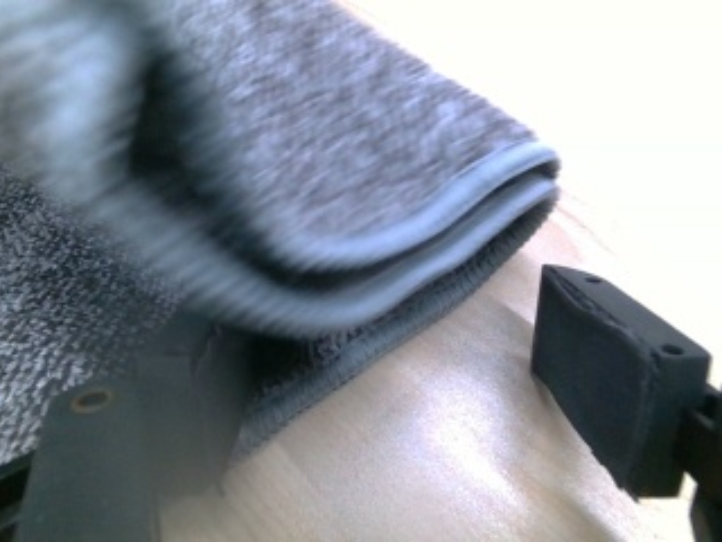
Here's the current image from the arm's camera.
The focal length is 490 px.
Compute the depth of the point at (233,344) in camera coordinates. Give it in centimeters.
Somewhere near 7.7cm.
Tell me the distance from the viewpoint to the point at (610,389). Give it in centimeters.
Approximately 7.2cm.
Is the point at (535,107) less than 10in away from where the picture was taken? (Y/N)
Y
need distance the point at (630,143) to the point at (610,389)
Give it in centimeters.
Looks like 9.4cm.
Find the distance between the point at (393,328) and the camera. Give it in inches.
About 3.9in from the camera.
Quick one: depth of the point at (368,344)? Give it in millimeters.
Looks like 96mm.
